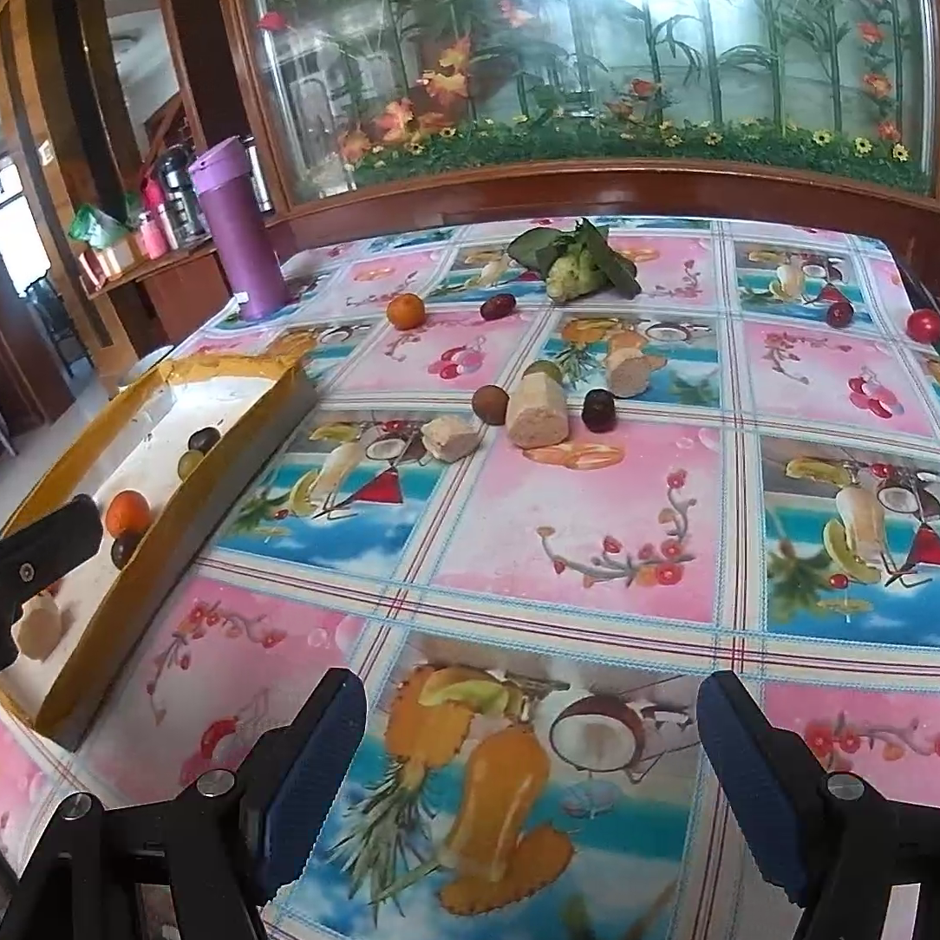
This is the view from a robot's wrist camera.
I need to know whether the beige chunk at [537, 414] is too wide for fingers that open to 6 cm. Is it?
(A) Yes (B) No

(B) No

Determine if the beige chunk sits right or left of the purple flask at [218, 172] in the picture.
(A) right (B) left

(A) right

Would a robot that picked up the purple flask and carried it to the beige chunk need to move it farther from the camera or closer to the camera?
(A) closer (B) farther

(A) closer

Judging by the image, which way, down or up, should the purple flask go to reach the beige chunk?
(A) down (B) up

(A) down

